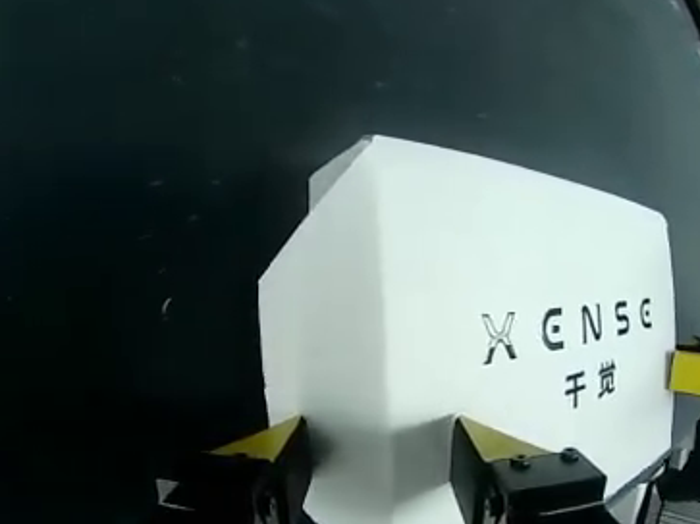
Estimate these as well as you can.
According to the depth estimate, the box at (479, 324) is twelve centimetres from the camera.
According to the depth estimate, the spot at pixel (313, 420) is eleven centimetres from the camera.
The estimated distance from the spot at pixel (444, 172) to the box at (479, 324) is five centimetres.
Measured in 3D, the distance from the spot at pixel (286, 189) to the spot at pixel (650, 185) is thirty centimetres.
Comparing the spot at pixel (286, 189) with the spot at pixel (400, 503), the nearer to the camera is the spot at pixel (400, 503).
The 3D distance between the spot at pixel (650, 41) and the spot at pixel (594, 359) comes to forty-three centimetres.
